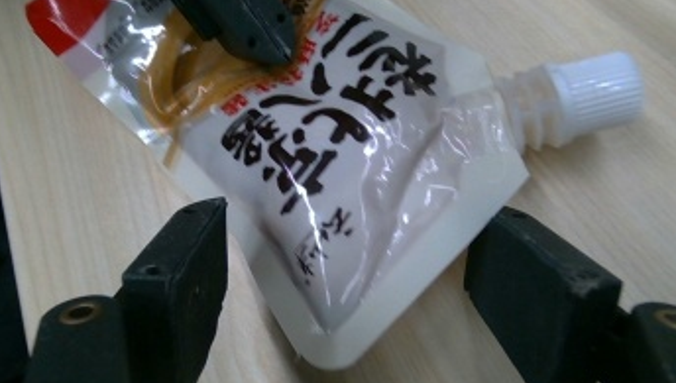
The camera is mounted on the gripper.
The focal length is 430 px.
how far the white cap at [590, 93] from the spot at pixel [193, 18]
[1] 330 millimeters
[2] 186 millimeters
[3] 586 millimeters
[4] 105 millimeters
[4]
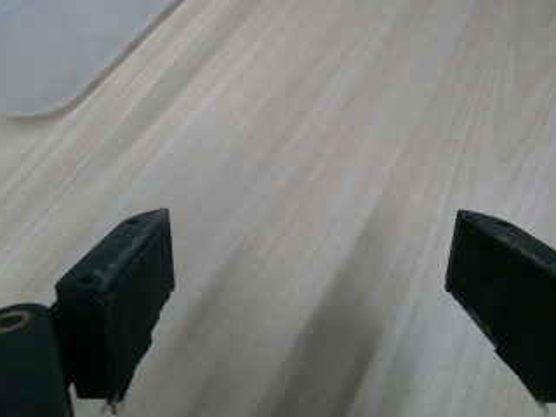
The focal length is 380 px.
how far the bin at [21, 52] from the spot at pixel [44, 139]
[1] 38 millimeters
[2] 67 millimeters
[1]
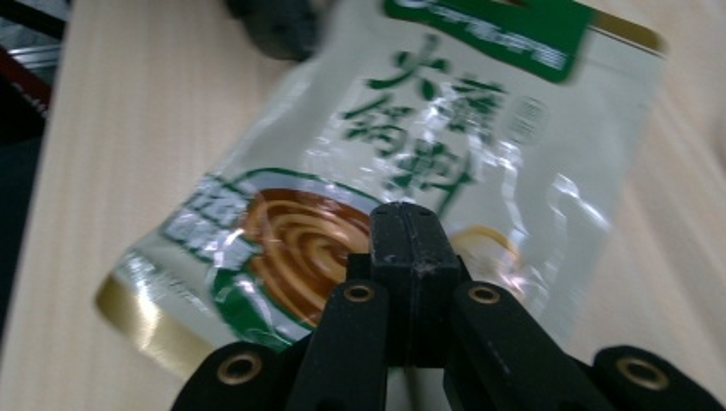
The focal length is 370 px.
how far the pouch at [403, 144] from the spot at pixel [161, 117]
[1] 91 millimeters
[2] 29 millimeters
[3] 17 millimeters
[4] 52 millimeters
[1]
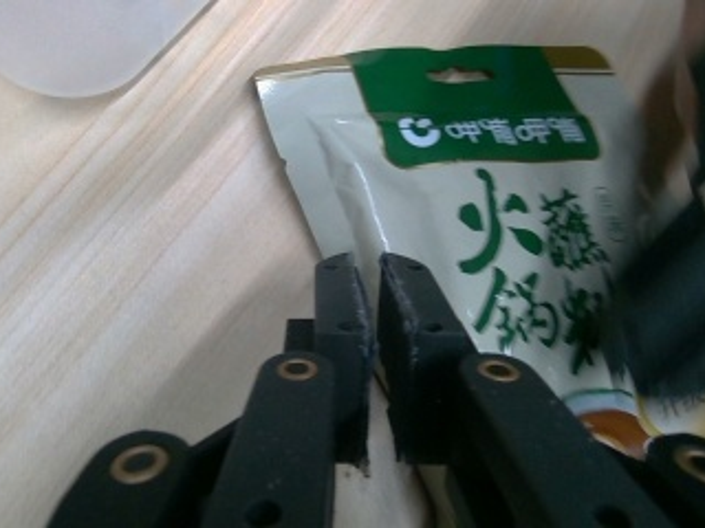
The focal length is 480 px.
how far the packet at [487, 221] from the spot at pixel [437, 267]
21 millimeters
